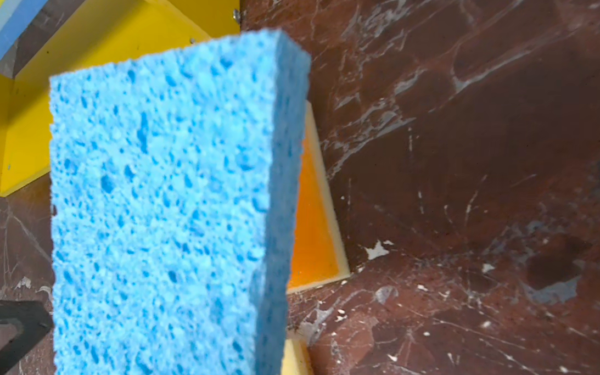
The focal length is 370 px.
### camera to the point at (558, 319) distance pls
About 18.2 centimetres.

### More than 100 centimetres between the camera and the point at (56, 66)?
No

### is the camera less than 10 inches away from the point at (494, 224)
Yes

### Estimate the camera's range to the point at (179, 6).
That's 26.1 centimetres.

